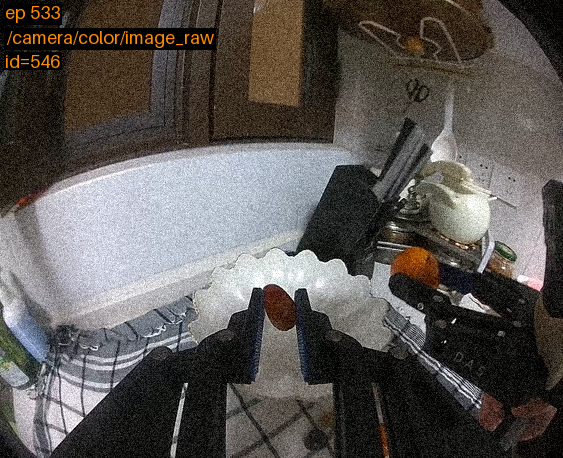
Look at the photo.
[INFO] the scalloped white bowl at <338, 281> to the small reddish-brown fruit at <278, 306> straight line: 28.4cm.
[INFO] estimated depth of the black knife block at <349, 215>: 35.5cm.
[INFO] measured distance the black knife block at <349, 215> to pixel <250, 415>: 33.9cm.
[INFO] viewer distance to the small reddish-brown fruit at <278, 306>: 11.3cm.
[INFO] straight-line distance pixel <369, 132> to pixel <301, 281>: 45.9cm.
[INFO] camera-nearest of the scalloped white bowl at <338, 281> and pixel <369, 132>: The scalloped white bowl at <338, 281>.
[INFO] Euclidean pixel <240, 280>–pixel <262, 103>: 36.0cm.
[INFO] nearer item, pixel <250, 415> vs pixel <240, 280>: Pixel <250, 415>.
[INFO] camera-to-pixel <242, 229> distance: 42.0cm.
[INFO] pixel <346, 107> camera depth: 48.8cm.
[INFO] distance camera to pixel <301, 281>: 39.5cm.
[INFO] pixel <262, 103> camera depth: 39.1cm.
